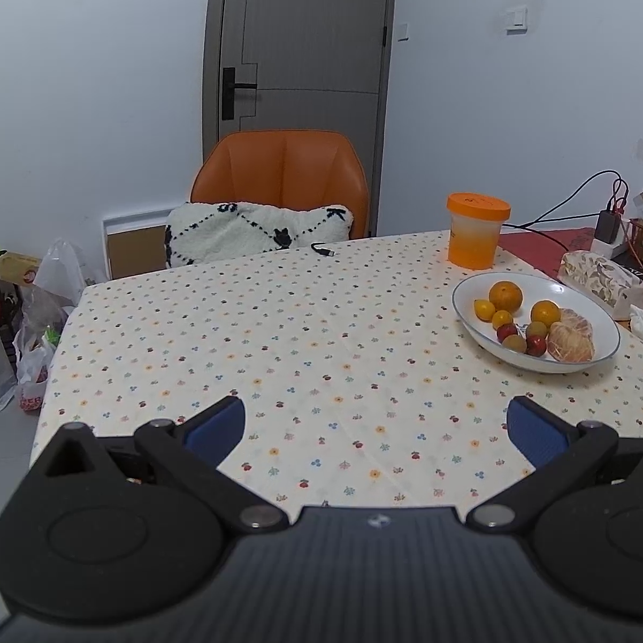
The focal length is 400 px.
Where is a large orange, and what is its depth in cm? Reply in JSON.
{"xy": [505, 293], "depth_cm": 46.9}
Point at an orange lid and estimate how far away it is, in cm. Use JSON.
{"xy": [481, 207], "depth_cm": 57.0}
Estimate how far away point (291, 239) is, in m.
0.949
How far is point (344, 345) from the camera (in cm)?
41.6
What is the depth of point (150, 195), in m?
1.471
